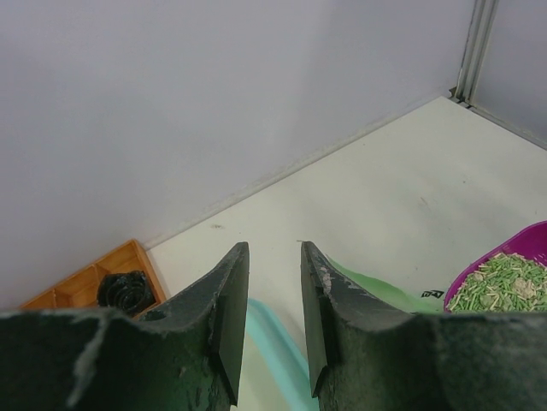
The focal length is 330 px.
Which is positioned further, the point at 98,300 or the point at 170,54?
the point at 98,300

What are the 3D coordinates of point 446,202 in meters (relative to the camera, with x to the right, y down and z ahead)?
(0.323, -0.005, 0.638)

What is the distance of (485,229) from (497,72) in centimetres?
41.2

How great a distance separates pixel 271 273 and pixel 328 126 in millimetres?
347

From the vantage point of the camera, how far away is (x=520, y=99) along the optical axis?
0.744 m

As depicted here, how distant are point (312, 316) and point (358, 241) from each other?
542 mm

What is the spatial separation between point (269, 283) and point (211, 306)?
0.536 metres

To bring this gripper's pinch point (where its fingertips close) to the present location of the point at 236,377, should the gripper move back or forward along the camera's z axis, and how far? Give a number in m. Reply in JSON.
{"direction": "back", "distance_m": 0.049}

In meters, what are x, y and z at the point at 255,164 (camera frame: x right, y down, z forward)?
(-0.048, -0.085, 0.710)

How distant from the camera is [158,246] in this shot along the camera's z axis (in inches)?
27.90

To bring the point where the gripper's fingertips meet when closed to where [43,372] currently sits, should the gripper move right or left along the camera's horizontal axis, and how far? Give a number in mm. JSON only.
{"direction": "left", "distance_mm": 19}

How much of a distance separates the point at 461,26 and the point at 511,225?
46.2cm

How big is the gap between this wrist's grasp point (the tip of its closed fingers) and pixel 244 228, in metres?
0.550

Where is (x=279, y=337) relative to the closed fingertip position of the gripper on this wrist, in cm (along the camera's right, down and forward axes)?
(0.3, 15.3, 28.2)

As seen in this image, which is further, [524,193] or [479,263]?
[524,193]

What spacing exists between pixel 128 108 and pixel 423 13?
1.952 feet

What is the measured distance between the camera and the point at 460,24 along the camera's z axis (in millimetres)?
730

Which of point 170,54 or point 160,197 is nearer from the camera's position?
point 170,54

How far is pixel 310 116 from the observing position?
0.697 meters

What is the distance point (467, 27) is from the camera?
74.8 cm

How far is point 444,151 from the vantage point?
724 mm

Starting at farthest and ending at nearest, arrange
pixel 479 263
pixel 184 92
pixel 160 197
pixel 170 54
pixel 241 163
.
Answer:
pixel 241 163 → pixel 160 197 → pixel 184 92 → pixel 170 54 → pixel 479 263

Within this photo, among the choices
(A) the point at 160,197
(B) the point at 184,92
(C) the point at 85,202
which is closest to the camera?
(B) the point at 184,92

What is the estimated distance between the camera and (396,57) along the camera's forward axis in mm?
706

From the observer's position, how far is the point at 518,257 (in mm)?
265

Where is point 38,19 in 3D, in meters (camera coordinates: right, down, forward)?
(-0.295, -0.227, 0.404)

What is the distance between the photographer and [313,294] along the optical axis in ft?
0.310
